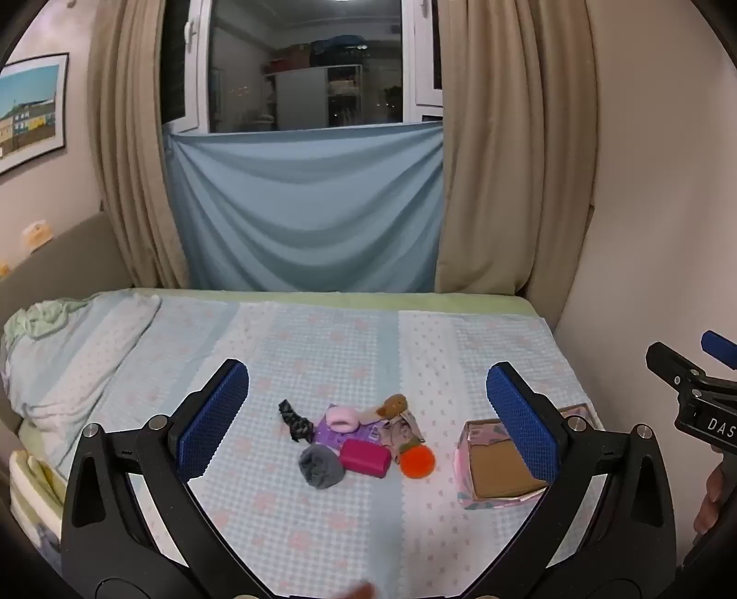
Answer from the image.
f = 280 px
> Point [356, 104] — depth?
It's roughly 36.0 in from the lens.
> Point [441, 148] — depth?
It's roughly 36.3 in from the lens.
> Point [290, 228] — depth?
It's roughly 43.3 in from the lens.
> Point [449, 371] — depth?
It's roughly 29.6 in from the lens.
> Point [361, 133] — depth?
It's roughly 36.3 in from the lens.
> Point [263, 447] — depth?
It's roughly 21.5 in from the lens.
